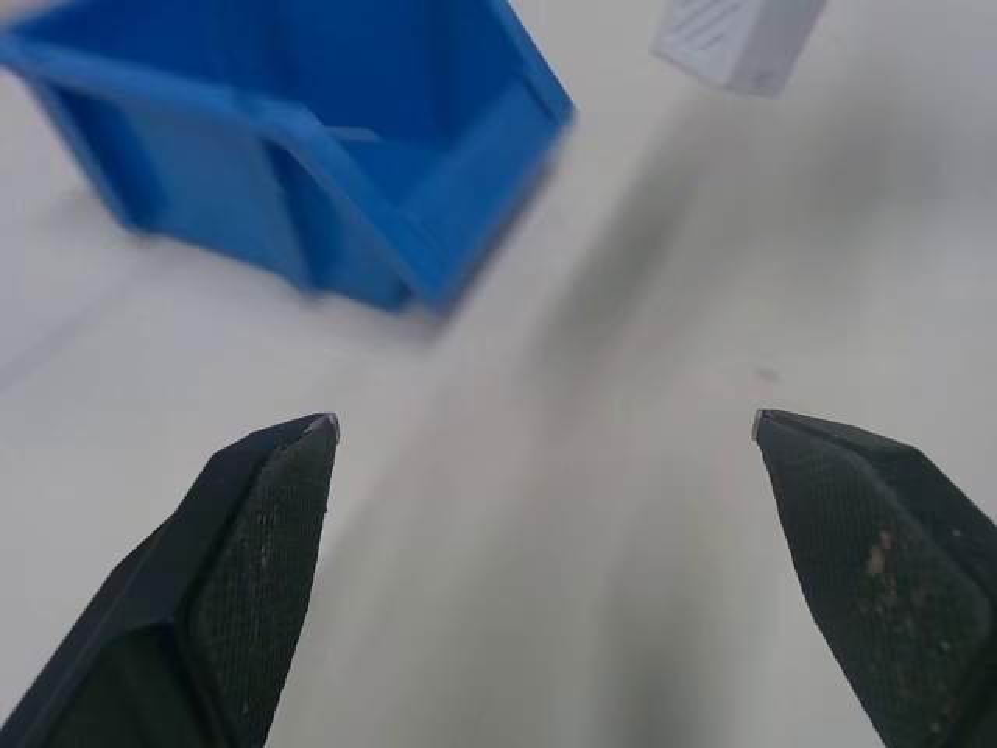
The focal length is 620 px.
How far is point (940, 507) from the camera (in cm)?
6.6
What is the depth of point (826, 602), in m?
0.081
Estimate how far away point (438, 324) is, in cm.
22.6
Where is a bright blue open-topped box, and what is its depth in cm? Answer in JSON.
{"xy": [312, 141], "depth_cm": 17.2}
